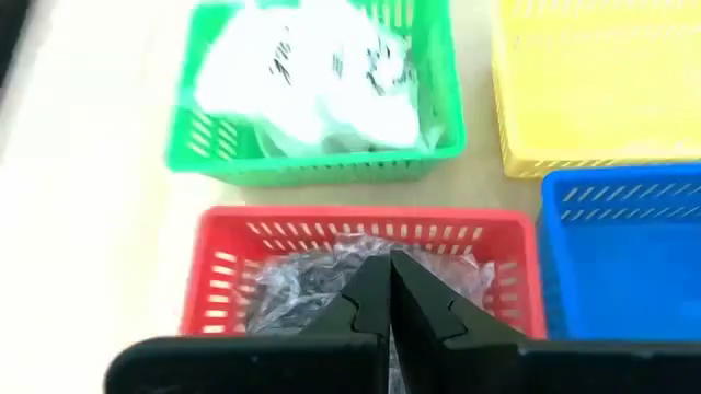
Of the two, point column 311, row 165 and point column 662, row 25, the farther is point column 662, row 25.
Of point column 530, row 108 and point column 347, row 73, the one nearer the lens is point column 347, row 73.
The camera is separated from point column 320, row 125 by 17.7cm.
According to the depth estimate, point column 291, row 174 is 18.8cm from the camera.
